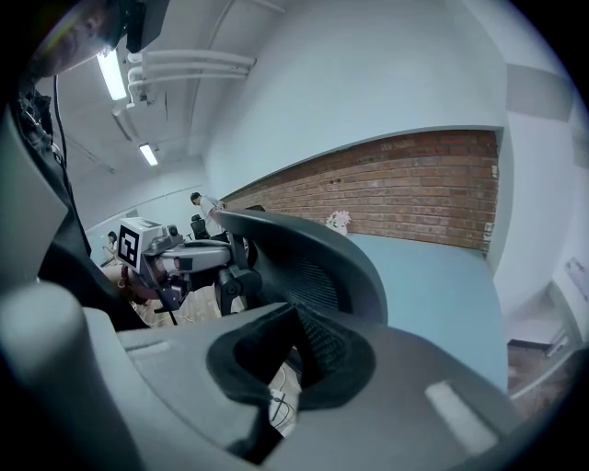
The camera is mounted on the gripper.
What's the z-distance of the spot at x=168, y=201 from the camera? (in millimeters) 3721
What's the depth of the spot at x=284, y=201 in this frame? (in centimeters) 175.0
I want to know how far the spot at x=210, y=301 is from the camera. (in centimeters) 185.5
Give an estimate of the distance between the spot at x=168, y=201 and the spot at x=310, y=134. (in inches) 206.0
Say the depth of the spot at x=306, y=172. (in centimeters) 132.6
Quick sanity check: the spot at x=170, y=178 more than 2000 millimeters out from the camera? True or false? True
